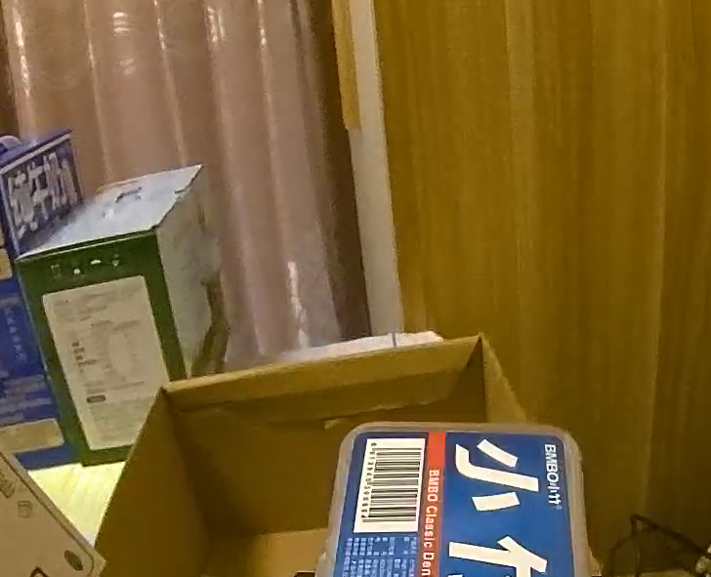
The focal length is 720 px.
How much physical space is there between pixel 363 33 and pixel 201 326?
398 mm

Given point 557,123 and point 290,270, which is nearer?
point 557,123

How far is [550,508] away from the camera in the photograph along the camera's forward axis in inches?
5.24

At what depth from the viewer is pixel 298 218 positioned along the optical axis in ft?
5.142

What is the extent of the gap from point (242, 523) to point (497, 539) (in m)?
0.403

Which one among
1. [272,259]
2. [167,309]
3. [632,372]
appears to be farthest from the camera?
[272,259]

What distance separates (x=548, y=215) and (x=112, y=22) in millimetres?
1119

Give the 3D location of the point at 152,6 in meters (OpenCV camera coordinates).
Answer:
(-0.436, -0.607, 1.436)

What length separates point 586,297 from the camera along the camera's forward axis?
79.9cm

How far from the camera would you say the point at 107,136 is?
154.0 centimetres

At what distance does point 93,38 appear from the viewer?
1469 mm

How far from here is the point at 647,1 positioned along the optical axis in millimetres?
694

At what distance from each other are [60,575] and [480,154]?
63.9cm

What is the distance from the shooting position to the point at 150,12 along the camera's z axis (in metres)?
1.438

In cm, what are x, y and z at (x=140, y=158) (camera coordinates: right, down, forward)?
(-46.9, -29.2, 153.8)

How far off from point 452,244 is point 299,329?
3.013 ft

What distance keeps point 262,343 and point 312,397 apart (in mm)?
1216

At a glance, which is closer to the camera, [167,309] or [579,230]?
[167,309]

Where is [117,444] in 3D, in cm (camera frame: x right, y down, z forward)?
(-21.6, 13.3, 62.5)

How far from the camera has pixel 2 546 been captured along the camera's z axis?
0.528 feet

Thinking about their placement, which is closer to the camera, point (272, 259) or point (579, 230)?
point (579, 230)

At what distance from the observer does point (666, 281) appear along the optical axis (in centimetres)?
80.0

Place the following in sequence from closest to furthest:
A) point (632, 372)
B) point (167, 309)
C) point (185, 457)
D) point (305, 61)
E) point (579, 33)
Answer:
point (185, 457) < point (167, 309) < point (579, 33) < point (632, 372) < point (305, 61)
